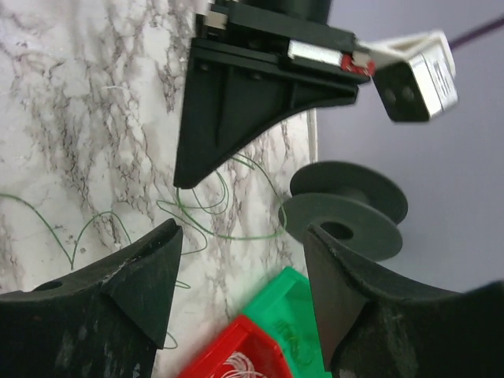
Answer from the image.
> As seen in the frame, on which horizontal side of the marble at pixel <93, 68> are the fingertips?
right
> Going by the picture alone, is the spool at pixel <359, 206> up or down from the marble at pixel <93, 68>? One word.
down
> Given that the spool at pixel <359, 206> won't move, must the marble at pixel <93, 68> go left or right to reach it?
right
